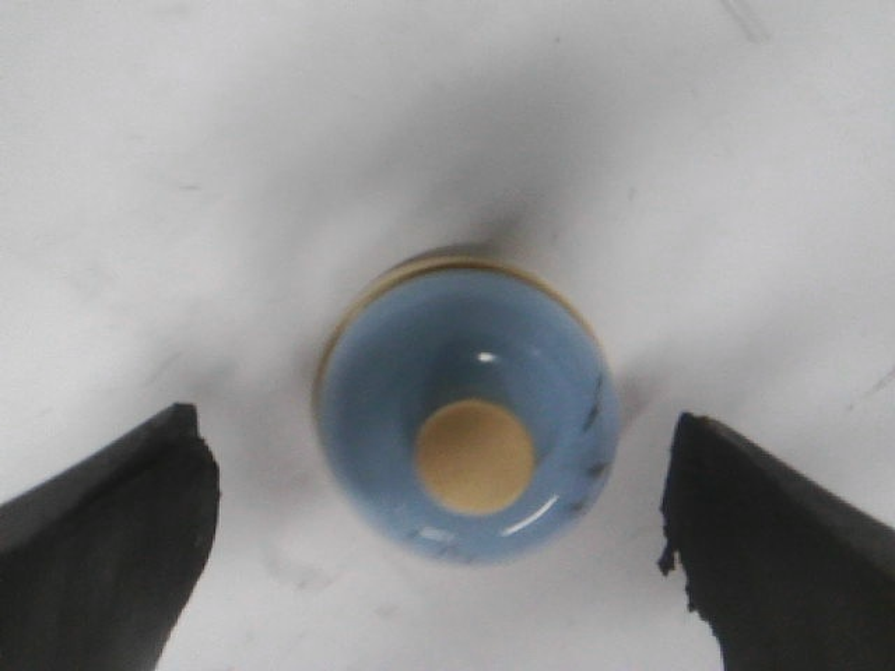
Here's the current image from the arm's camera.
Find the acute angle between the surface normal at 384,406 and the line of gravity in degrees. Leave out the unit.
34
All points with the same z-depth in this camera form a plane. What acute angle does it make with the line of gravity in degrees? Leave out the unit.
81
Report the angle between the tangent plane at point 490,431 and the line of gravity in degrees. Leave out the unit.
81
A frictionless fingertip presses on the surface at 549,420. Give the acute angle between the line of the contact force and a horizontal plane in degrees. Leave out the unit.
69
